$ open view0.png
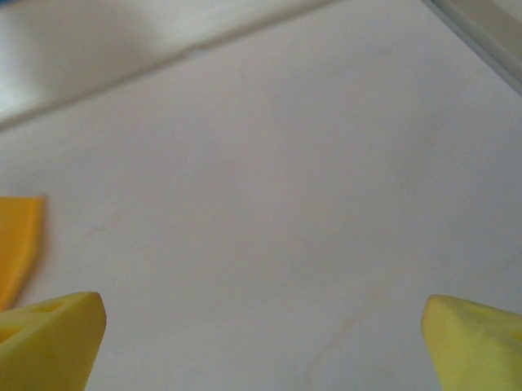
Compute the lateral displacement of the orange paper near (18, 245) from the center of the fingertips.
For the orange paper near (18, 245): 0.266 meters left.
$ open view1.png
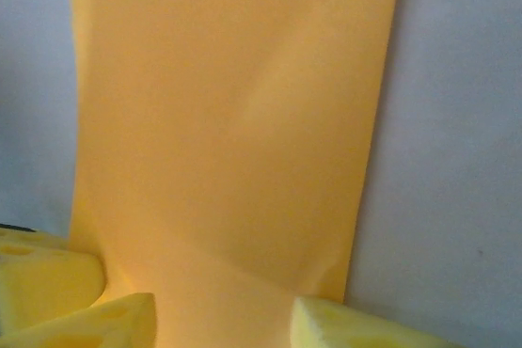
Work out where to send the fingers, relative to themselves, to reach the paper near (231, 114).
Roughly 0.001 meters right, 0.044 meters up and 0.026 meters forward.
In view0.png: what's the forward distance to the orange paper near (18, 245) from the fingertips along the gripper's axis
Something like 0.212 meters.
